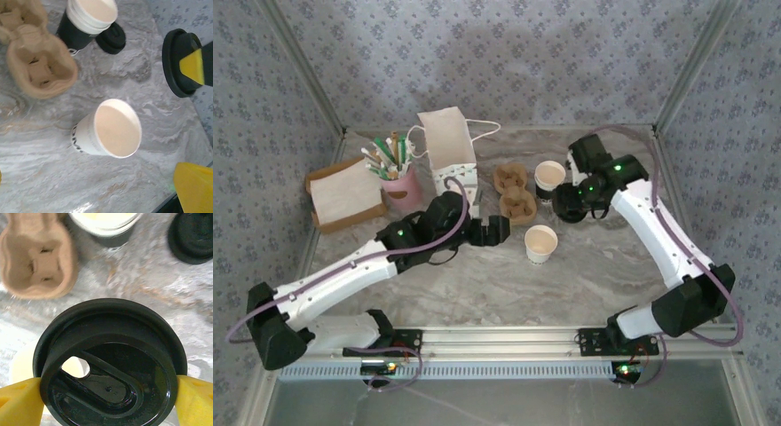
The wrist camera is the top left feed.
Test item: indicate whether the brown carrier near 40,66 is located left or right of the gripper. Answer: Left.
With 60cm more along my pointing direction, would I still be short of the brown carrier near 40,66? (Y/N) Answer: N.
